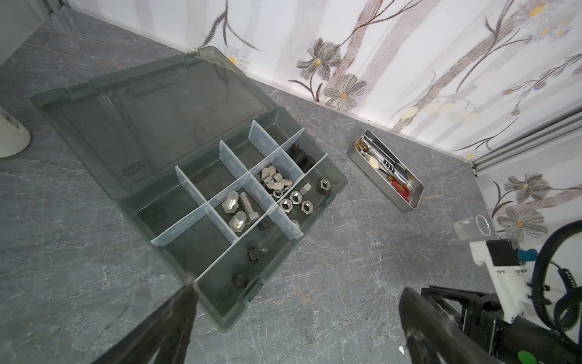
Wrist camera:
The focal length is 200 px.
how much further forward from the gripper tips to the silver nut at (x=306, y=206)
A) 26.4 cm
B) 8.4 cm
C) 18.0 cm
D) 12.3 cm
A

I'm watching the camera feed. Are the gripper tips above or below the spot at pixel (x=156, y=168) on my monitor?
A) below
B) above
A

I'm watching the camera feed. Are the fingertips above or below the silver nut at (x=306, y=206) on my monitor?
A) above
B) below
B

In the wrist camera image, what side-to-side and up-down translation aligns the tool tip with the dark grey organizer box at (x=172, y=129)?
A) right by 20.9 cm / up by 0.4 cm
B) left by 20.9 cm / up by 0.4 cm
B

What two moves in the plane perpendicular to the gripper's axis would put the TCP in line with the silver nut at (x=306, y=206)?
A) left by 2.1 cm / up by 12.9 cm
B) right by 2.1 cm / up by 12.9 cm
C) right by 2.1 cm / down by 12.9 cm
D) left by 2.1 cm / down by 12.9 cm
C

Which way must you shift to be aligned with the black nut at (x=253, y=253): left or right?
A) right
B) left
B

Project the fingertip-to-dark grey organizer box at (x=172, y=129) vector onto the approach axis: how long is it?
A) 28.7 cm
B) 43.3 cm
A

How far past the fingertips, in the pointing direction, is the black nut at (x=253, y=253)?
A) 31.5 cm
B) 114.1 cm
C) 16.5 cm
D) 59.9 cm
C

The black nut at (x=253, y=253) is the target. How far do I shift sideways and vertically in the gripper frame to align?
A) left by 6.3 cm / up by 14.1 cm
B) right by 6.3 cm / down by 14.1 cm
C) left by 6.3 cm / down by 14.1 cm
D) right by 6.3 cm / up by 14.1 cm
C

